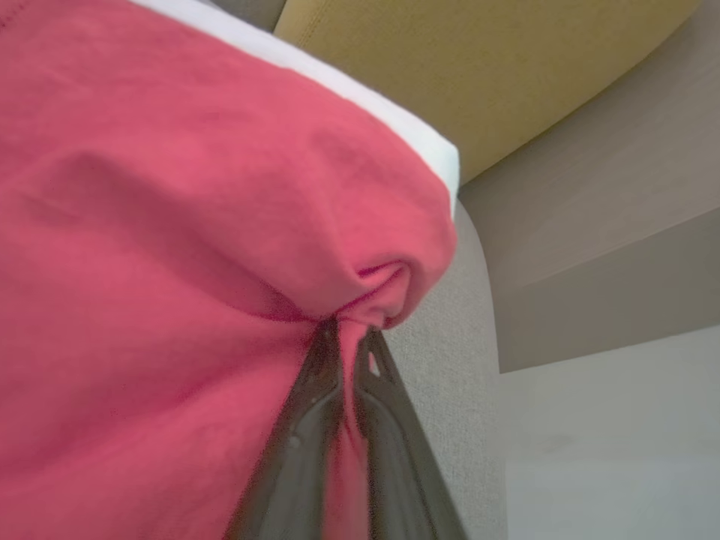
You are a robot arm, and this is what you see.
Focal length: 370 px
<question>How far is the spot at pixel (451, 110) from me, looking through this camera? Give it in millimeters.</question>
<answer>424 mm</answer>
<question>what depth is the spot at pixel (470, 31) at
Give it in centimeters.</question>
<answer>35.7 cm</answer>
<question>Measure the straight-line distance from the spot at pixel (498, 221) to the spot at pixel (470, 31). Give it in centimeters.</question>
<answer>21.0 cm</answer>
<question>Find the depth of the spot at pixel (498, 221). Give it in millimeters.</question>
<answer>475 mm</answer>
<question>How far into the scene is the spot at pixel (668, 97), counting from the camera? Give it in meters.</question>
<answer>0.362 m</answer>
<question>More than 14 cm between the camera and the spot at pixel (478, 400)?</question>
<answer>yes</answer>
